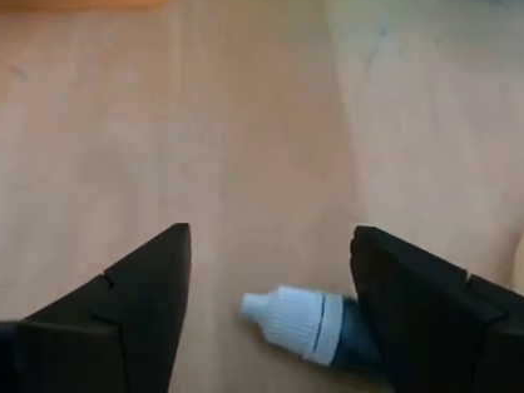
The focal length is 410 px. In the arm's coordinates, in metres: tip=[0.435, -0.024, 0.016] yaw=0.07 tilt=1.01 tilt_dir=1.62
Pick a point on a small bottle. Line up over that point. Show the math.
Small bottle: pixel (312, 323)
Going straight down, the gripper lands at: (263, 261)
Gap right in the picture ≈ 0.010 m
Gap up in the picture ≈ -0.022 m
Picture right, in the arm's axes = (cos(yaw), sin(yaw)) = (cos(0.07), sin(0.07)) = (0.998, 0.070)
Picture up, in the arm's axes = (-sin(yaw), cos(yaw)) = (-0.070, 0.998)
Move = gap right × picture right + gap up × picture up = 0.010 × (0.998, 0.070) + (-0.022) × (-0.070, 0.998) = (0.012, -0.021) m
Goal = tip + move = (0.435, -0.024) + (0.012, -0.021) = (0.447, -0.045) m
Distance to move = √(0.012² + (-0.021)²) = 0.024 m
Lined up before moving (within 0.02 m)? 0.024 ≥ 0.02, so no
